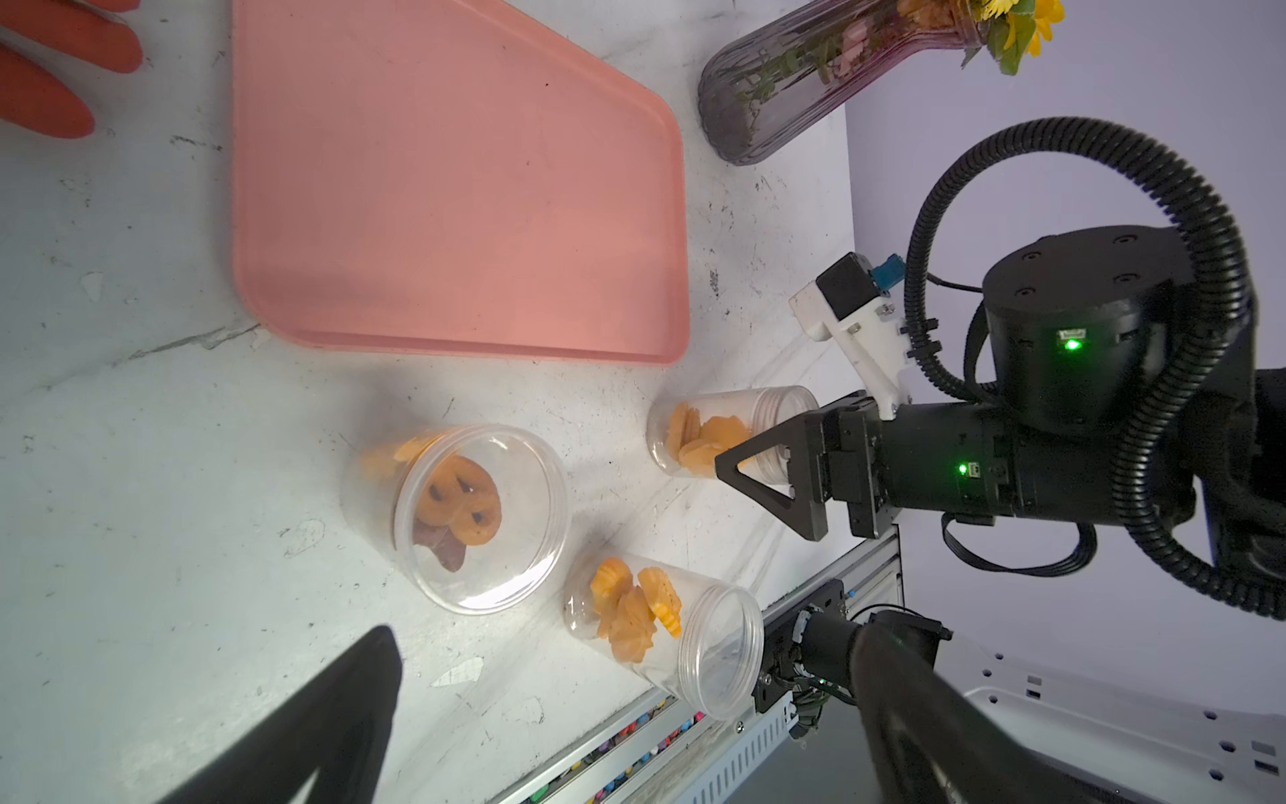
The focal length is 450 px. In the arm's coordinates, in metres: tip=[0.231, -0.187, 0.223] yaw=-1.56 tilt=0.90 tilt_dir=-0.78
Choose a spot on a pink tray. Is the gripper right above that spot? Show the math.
Pink tray: pixel (457, 169)
Spot straight below the gripper: (384, 529)
Error right in the image ~ 0.028 m
Error up in the image ~ 0.205 m
Image right, in the arm's axes = (cos(yaw), sin(yaw)) = (cos(-1.56), sin(-1.56)) = (0.011, -1.000)
Image up, in the arm's axes = (-sin(yaw), cos(yaw)) = (1.000, 0.011)
Move = error right * image right + error up * image up = 0.028 * (0.011, -1.000) + 0.205 * (1.000, 0.011) = (0.205, -0.026) m
Goal = tip + move = (0.231, -0.187) + (0.205, -0.026) = (0.436, -0.213) m
Distance to move = sqrt(0.205**2 + (-0.026)**2) = 0.207 m
Lined up (within 0.02 m)? 0.207 >= 0.02, so no
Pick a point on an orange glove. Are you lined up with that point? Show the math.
Orange glove: pixel (109, 45)
Spot straight below the gripper: (384, 529)
Error right in the image ~ -0.114 m
Error up in the image ~ 0.190 m
Image right, in the arm's axes = (cos(yaw), sin(yaw)) = (cos(-1.56), sin(-1.56)) = (0.011, -1.000)
Image up, in the arm's axes = (-sin(yaw), cos(yaw)) = (1.000, 0.011)
Move = error right * image right + error up * image up = -0.114 * (0.011, -1.000) + 0.190 * (1.000, 0.011) = (0.189, 0.116) m
Goal = tip + move = (0.231, -0.187) + (0.189, 0.116) = (0.420, -0.071) m
Distance to move = sqrt(0.189**2 + 0.116**2) = 0.222 m
Lined up (within 0.02 m)? 0.222 >= 0.02, so no
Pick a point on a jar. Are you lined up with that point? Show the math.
Jar: pixel (667, 621)
Spot straight below the gripper: (384, 529)
Error right in the image ~ 0.132 m
Error up in the image ~ -0.053 m
Image right, in the arm's axes = (cos(yaw), sin(yaw)) = (cos(-1.56), sin(-1.56)) = (0.011, -1.000)
Image up, in the arm's axes = (-sin(yaw), cos(yaw)) = (1.000, 0.011)
Move = error right * image right + error up * image up = 0.132 * (0.011, -1.000) + (-0.053) * (1.000, 0.011) = (-0.052, -0.133) m
Goal = tip + move = (0.231, -0.187) + (-0.052, -0.133) = (0.179, -0.320) m
Distance to move = sqrt((-0.052)**2 + (-0.133)**2) = 0.143 m
Lined up (within 0.02 m)? 0.143 >= 0.02, so no
